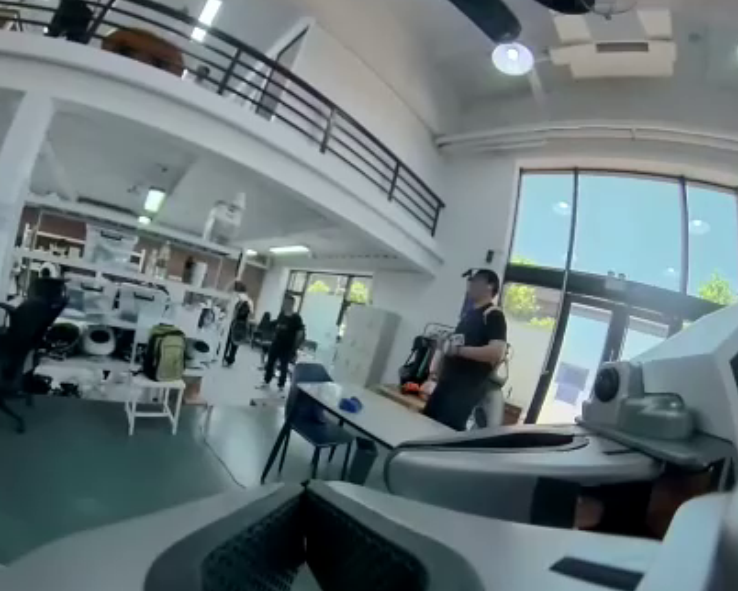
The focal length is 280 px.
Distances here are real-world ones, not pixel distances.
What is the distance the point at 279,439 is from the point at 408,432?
33.21 inches

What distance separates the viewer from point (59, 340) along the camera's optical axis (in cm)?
137.7

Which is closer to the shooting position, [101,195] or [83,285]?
[83,285]

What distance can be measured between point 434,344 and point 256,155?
3313 mm

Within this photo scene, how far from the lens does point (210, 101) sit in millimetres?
1915

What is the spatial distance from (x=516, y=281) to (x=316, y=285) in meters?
4.013

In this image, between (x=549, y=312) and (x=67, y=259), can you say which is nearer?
(x=67, y=259)

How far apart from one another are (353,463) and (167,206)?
469.5 centimetres

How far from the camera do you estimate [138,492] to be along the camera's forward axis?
92.8 centimetres

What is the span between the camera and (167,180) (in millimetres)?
3256

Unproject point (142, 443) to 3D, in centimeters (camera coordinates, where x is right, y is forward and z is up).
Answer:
(-155.2, 134.0, -100.6)

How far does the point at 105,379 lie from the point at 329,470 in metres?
2.433

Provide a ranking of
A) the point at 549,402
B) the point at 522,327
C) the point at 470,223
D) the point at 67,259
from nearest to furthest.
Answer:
the point at 67,259, the point at 549,402, the point at 522,327, the point at 470,223

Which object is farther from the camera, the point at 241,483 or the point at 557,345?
the point at 557,345

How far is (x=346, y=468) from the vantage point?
180.4 centimetres

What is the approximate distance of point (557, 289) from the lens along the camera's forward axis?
155.51 inches

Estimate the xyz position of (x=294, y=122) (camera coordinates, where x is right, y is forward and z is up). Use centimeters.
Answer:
(-75.3, 292.1, 201.0)

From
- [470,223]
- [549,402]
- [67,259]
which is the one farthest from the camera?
[470,223]

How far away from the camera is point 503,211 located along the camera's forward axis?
14.861 ft

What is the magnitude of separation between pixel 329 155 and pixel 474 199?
9.183ft

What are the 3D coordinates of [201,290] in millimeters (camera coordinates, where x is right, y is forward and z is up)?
(-1476, 2190, 81)

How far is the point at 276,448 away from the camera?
5.156 ft

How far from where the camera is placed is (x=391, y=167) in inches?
164.27
